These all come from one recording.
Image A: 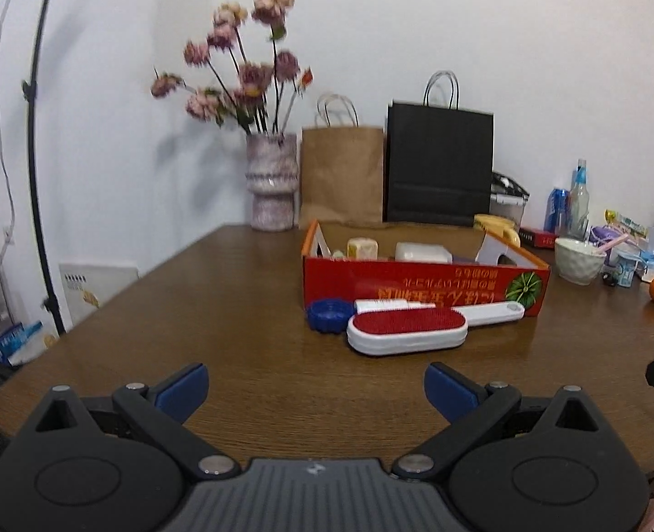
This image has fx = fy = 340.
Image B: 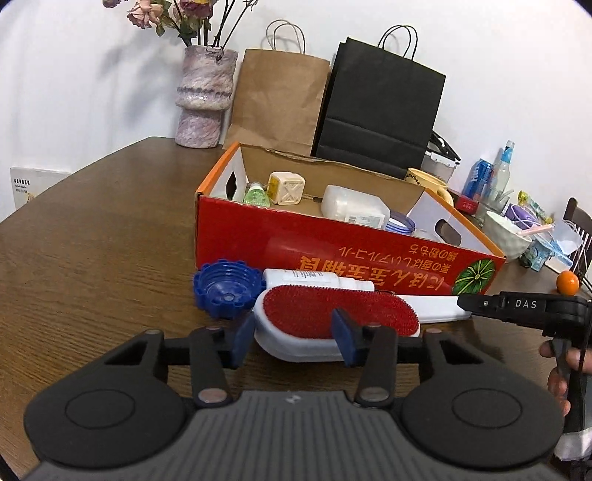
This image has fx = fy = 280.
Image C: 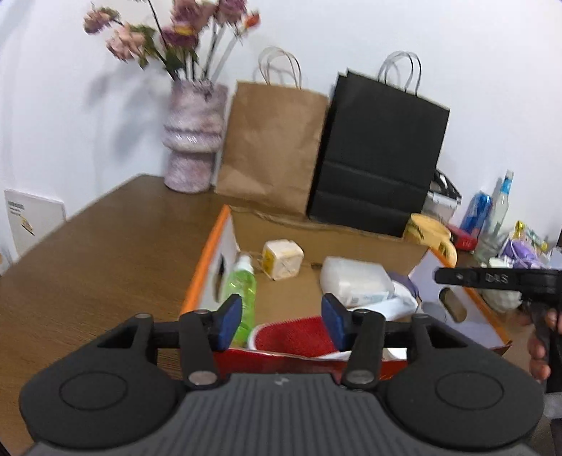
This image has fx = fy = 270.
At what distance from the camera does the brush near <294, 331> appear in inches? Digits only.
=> 8.9
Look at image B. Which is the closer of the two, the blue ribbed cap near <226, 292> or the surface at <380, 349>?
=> surface at <380, 349>
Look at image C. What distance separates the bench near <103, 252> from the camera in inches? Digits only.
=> 12.3
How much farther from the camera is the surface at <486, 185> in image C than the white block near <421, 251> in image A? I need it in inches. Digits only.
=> 4.0
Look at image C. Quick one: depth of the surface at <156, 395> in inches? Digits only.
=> 1.9
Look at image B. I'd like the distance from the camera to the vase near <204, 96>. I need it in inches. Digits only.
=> 20.2
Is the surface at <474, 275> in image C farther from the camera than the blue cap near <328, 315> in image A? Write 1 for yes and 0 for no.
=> 0
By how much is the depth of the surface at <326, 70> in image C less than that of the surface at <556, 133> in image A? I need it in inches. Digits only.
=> 9.1
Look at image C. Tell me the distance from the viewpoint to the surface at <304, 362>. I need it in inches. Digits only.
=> 6.3
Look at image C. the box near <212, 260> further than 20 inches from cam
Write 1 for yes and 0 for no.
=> 0
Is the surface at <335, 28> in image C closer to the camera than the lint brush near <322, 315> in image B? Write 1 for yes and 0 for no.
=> 0
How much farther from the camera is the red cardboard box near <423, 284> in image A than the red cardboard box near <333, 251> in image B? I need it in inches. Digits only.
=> 6.7
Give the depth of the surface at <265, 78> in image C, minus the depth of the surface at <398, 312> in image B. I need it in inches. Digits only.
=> 14.3
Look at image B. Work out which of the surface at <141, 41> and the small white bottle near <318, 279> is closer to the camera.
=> small white bottle near <318, 279>
